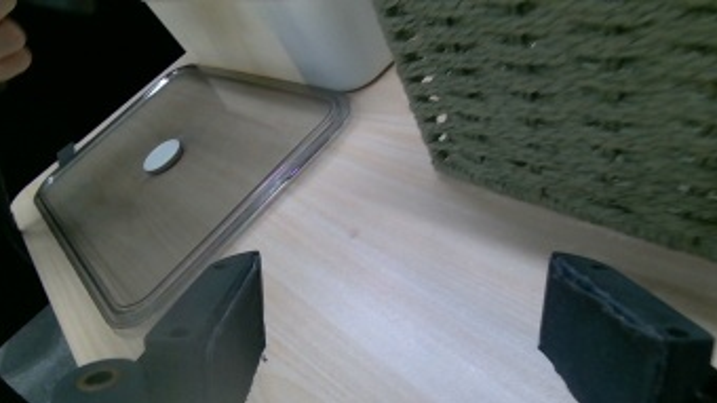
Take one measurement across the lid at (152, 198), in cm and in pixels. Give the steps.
True span: about 20.4 cm
Opposite edges: (77, 270), (275, 81)
Span in the image = sqrt((275 - 77)^2 + (270 - 81)^2) = 274 px
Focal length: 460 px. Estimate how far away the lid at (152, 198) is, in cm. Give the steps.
Depth = focal length * true span / span in the image = 460 * 20.4 / 274 = 34.2 cm
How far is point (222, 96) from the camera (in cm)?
40.2
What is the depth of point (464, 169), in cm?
21.5
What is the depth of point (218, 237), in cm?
27.0
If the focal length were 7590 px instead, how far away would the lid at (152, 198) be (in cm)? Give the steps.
Depth = focal length * true span / span in the image = 7590 * 20.4 / 274 = 565.1 cm
